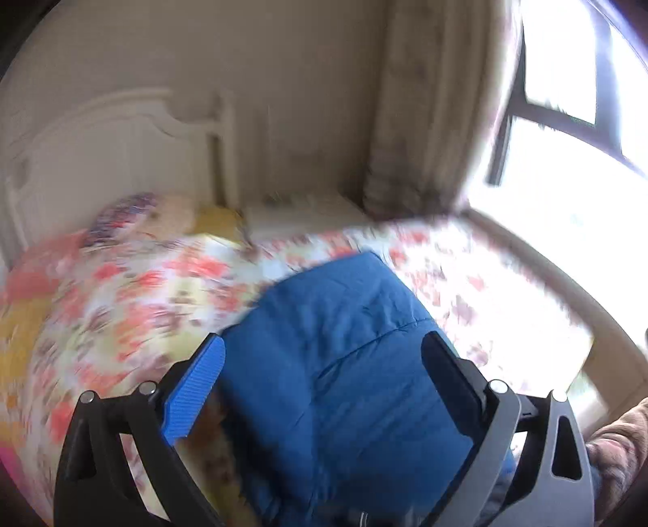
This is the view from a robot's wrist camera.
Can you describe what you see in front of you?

A bedroom with a floral-covered bed, a white headboard, a curtain beside a bright window, and a quilted fabric item between the gripper's jaws.

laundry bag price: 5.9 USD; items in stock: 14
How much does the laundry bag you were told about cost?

5.9 USD

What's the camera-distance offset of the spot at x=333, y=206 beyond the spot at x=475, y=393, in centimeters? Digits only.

106.7

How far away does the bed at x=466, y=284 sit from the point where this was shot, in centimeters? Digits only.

46.9

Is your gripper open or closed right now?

The gripper is open.

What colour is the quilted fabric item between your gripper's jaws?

It is blue.

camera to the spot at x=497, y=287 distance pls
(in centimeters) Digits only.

46.1

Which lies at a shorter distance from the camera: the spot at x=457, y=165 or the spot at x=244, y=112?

spot at x=457, y=165

